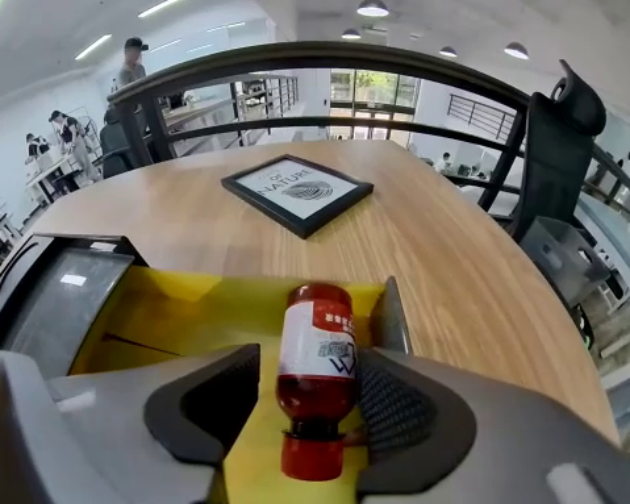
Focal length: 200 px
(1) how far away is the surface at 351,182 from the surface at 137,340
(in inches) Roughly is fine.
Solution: 13 inches
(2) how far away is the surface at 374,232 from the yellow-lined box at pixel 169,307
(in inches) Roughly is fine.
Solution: 9 inches
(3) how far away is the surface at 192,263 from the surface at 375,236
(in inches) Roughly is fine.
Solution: 8 inches
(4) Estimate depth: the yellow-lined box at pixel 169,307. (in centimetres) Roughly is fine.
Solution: 15 centimetres
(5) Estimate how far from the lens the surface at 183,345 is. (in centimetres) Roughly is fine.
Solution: 13 centimetres
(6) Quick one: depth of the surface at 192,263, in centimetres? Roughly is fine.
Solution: 20 centimetres
